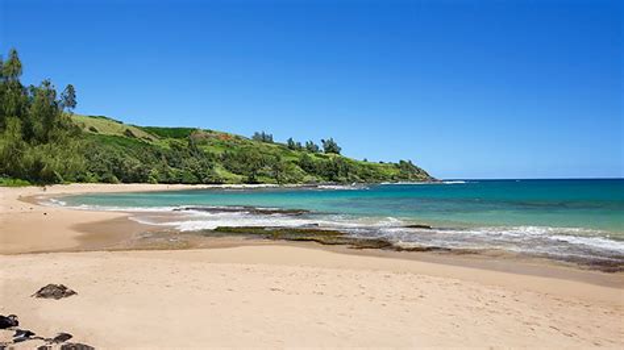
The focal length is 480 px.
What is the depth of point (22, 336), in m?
7.432
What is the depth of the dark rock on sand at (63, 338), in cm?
744.1
